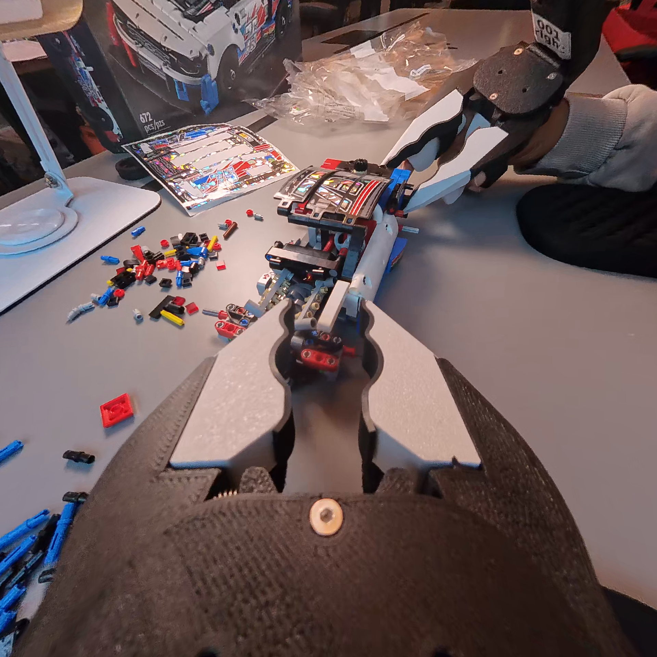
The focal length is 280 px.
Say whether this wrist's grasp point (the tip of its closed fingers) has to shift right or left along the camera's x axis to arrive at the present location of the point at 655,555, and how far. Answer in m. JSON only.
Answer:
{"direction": "right", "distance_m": 0.155}

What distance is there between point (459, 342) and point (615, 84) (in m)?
0.640

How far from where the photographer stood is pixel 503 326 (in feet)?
0.703

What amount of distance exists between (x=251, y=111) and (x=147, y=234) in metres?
0.393

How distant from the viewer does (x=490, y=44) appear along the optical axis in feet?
2.360

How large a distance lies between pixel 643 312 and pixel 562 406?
127 millimetres

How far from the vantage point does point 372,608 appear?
0.040 metres

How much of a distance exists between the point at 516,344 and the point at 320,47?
0.927m

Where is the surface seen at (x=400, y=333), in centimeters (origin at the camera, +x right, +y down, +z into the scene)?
(2.8, 0.2, 10.8)

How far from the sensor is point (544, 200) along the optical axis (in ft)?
0.946

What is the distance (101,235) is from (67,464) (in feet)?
0.775

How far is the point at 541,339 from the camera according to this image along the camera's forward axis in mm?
206

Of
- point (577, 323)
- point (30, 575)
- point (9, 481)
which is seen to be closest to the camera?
point (30, 575)

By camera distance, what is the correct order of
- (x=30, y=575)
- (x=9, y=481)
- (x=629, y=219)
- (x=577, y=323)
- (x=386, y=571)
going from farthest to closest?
(x=629, y=219), (x=577, y=323), (x=9, y=481), (x=30, y=575), (x=386, y=571)

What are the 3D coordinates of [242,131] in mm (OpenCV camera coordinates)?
(-127, -291, 408)

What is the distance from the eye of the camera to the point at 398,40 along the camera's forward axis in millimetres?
509

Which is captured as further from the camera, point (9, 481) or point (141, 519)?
point (9, 481)

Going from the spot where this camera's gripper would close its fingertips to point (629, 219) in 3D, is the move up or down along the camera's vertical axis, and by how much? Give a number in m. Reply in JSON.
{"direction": "up", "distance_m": 0.088}

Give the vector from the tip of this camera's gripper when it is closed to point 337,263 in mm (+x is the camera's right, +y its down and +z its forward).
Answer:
(6, -29, 31)

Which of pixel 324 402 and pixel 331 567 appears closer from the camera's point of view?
pixel 331 567

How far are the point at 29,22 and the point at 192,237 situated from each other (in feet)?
0.647

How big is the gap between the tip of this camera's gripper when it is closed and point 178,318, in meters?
0.138

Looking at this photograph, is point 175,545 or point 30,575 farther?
point 30,575

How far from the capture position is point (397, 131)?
0.454 metres

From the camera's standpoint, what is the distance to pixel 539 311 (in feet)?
0.729

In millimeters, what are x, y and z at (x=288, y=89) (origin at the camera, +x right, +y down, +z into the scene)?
(-82, -496, 571)

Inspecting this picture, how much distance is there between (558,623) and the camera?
1.54 inches
